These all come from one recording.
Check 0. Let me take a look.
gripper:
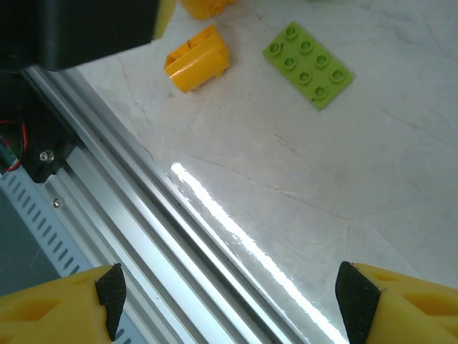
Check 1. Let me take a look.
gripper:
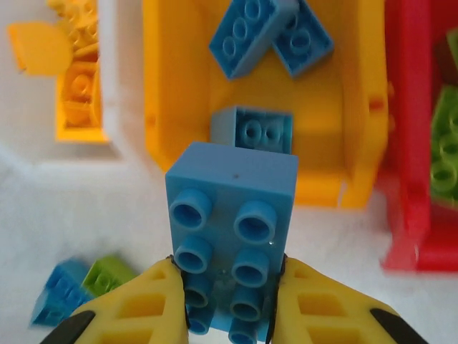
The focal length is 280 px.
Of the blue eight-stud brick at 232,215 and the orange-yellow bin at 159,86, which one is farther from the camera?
The orange-yellow bin
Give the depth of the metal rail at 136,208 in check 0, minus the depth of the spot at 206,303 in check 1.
18.2 cm
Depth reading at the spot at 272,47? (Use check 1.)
20.3 cm
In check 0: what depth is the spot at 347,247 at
20.2 cm
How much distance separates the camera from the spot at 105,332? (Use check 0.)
8.0 cm
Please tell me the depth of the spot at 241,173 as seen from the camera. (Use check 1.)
7.0 cm
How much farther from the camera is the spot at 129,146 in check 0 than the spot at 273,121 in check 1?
7.2 cm
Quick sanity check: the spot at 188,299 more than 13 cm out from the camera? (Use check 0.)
Yes
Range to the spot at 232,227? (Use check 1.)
7.2 cm
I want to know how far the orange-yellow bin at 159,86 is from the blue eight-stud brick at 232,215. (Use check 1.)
11.0 cm
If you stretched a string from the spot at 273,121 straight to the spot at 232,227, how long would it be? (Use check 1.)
13.6 cm
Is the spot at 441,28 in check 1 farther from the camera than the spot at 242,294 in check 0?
No
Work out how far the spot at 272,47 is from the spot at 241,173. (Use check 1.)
16.4 cm
